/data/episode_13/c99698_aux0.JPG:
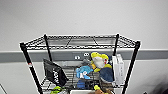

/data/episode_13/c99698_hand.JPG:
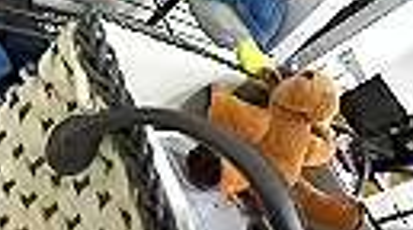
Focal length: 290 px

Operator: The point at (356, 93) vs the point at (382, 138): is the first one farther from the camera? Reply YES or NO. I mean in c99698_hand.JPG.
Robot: YES
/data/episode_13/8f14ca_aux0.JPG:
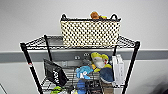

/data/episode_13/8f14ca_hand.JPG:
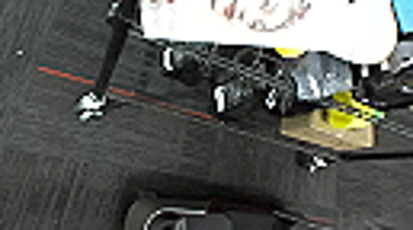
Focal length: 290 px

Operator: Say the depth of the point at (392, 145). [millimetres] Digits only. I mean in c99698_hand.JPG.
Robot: 407
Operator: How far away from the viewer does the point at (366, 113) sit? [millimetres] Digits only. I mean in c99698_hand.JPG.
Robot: 1769
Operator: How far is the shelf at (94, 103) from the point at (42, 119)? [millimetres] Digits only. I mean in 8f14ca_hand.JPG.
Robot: 156
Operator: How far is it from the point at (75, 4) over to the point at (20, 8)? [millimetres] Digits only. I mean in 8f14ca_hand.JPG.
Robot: 149
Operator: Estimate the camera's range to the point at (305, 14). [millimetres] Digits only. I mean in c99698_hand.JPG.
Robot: 459
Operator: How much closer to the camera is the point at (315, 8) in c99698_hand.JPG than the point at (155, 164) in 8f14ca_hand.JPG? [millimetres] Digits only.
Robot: 500
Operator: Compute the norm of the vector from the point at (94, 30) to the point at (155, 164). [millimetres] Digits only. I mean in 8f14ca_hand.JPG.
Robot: 481
